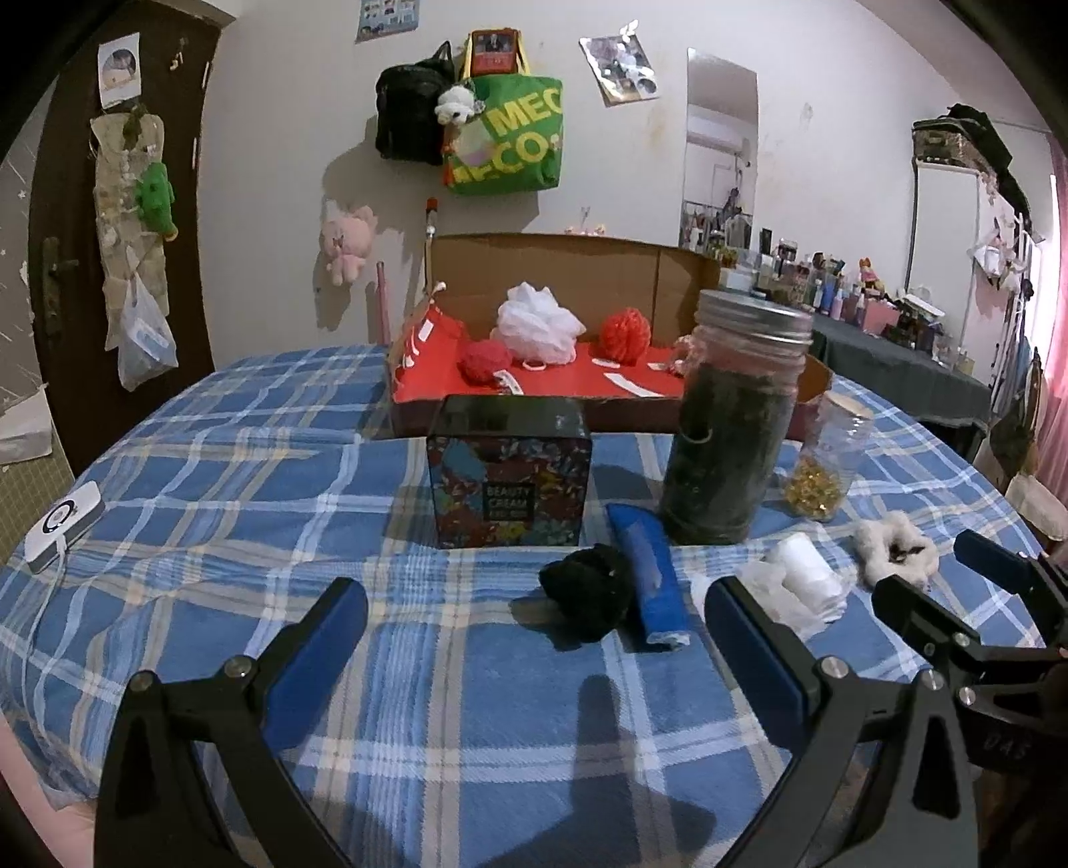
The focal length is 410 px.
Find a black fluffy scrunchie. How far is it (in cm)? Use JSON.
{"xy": [588, 591], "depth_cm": 14.3}
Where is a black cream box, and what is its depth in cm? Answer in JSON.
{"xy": [511, 488], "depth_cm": 17.6}
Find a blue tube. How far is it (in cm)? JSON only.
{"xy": [651, 581], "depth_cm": 16.1}
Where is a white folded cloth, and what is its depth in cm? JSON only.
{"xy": [805, 578], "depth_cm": 16.3}
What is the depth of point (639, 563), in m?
0.169
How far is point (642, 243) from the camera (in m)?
0.447
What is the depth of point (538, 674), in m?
0.140
